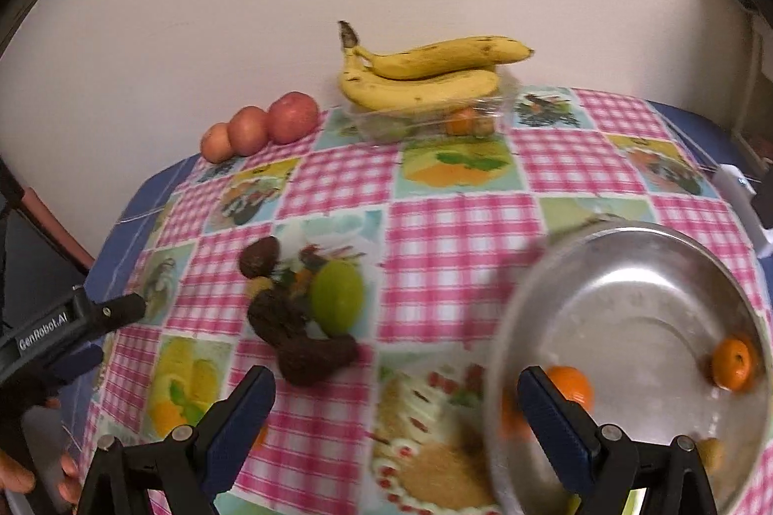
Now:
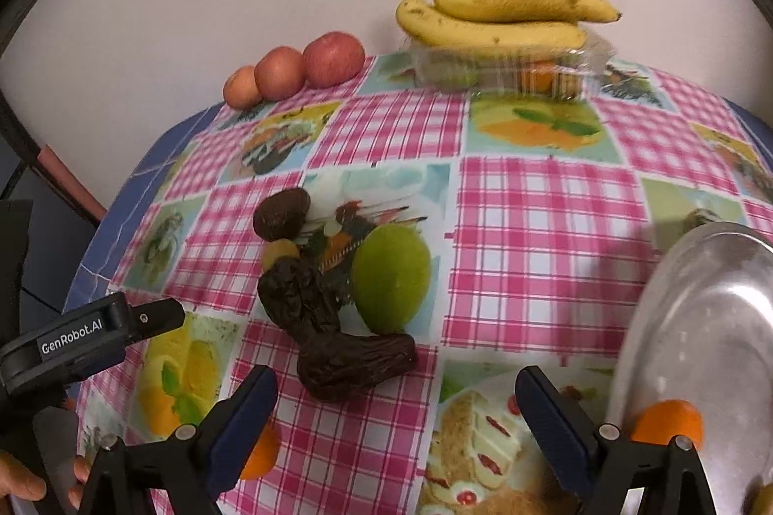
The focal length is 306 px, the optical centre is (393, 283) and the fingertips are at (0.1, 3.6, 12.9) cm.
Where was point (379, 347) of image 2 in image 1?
[332, 347]
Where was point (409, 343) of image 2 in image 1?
[351, 343]
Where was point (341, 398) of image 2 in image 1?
[309, 387]
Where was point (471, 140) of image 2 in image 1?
[400, 187]
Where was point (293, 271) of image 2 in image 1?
[270, 298]
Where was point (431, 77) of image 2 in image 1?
[370, 134]
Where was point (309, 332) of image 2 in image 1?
[283, 341]
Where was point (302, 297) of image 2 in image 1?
[277, 316]
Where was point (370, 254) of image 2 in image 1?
[322, 283]
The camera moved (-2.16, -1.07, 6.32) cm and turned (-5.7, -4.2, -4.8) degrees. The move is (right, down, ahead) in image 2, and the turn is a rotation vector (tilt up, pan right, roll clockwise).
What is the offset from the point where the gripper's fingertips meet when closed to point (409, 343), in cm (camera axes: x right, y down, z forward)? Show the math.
In image 1: (351, 343)
Lens distortion: small
Corrected for the turn = (351, 343) rotated by (5.7, 4.2, 4.8) degrees = (371, 309)
Disparity in x = 371 - 409 = -38 px
Pixels from centre = 371 - 393 = -22 px
Depth = (focal length * move right - pixels from centre * move ahead) / disparity = (306 * (-2.16) - (-22) * 6.32) / (-38) = (-660.96 - (-139.04)) / (-38) = -521.92 / (-38) = 13.7 cm
Right of the camera = (x - centre x) * depth / focal length = (409 - 393) * 13.7 / 306 = 0.7 cm
Down from the camera = (y - centre y) * depth / focal length = (343 - 283) * 13.7 / 306 = 2.7 cm
From the fingertips = (right, down, depth) - fingertips = (0.7, 2.7, 13.7) - (0.1, 3.6, 12.9) = (0.6, -0.9, 0.8) cm
Would closing now pinch that exact spot? maybe
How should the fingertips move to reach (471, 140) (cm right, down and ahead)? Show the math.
In image 1: (400, 187)
Lens distortion: too large to triangulate
Estimated depth: about 19.4 cm
Right of the camera: about 5.5 cm
Down from the camera: about -10.1 cm
From the fingertips = (right, down, depth) - fingertips = (5.5, -10.1, 19.4) - (0.1, 3.6, 12.9) = (5.4, -13.7, 6.5) cm
Would closing now pinch that exact spot? no
